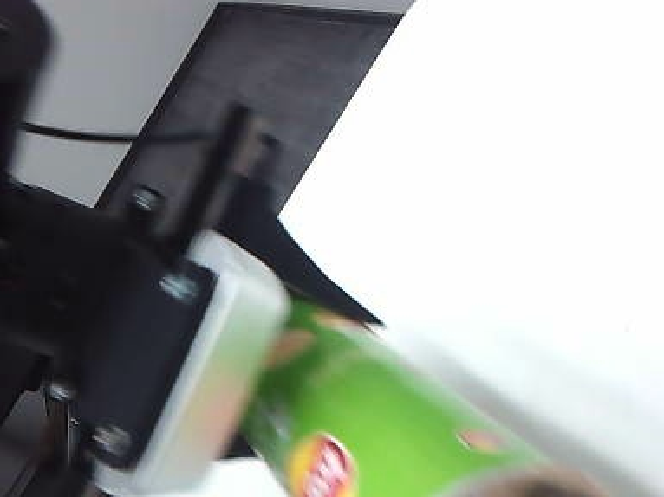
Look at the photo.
> Report the point-to-point distance between the tub at (x=389, y=442) and pixel (x=151, y=471).
6.5 cm
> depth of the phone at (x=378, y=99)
I don't see a phone.
> Locate the white desk with one point.
(x=595, y=206)
